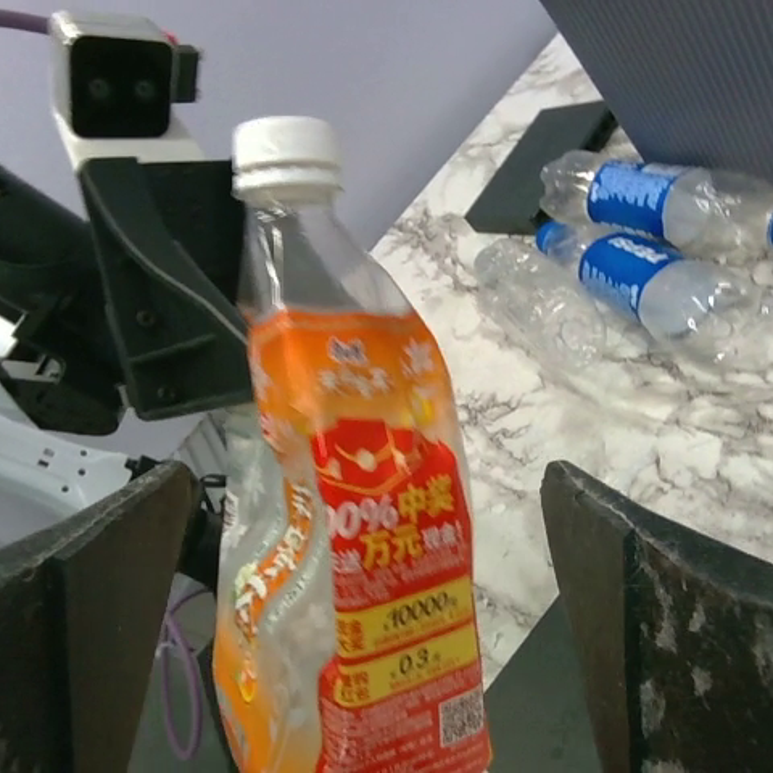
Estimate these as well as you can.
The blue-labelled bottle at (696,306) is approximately 5.6 centimeters in width.
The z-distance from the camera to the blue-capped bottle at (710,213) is 44.5 centimeters.
